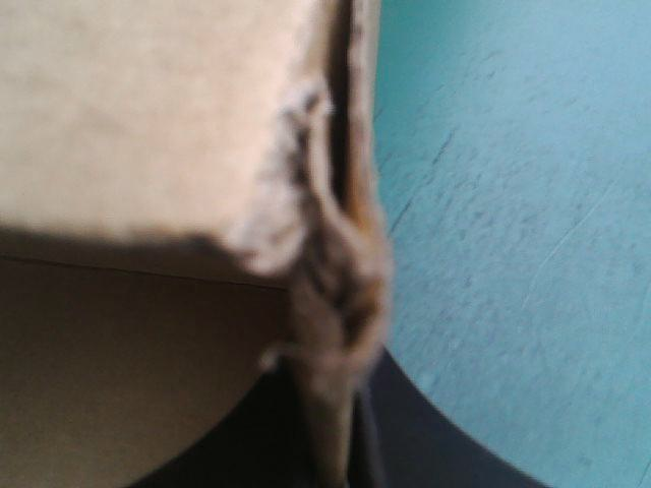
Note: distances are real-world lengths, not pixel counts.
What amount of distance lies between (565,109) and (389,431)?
0.939 ft

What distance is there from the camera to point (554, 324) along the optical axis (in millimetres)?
237

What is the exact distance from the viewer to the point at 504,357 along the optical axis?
0.757ft

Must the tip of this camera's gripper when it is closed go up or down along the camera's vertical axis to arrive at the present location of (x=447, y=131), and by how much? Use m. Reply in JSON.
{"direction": "up", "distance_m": 0.086}

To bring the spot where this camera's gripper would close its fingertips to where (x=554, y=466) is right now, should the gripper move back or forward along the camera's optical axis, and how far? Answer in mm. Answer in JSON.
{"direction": "forward", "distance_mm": 84}

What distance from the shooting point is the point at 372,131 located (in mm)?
308

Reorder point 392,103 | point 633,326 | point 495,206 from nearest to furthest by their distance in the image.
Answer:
point 633,326 < point 495,206 < point 392,103

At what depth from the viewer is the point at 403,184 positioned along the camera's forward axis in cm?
28.6

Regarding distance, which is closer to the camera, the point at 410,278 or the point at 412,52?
the point at 410,278

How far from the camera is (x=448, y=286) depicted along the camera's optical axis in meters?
0.251

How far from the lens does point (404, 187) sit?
28.4 centimetres

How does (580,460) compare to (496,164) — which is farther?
(496,164)

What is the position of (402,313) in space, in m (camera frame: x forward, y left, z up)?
(0.245, -0.038, -0.045)

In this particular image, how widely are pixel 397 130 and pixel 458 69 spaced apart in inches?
2.58

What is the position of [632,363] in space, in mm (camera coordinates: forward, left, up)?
(225, -137, -64)

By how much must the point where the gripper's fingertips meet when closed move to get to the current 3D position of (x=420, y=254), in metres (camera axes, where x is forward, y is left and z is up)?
(0.139, -0.049, 0.014)

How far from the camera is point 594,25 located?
0.341 m

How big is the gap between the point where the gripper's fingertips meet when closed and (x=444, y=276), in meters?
0.144

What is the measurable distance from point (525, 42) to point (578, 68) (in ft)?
0.127

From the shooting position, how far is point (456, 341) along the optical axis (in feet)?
0.775

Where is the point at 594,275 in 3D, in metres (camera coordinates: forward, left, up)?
(0.249, -0.132, -0.027)

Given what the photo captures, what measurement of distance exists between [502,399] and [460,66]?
0.690 ft

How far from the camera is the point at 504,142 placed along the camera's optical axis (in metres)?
0.296

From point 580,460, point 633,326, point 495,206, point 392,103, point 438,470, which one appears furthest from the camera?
point 392,103

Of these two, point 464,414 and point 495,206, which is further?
point 495,206

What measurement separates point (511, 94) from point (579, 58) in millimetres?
55

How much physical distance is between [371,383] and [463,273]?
17.7 cm
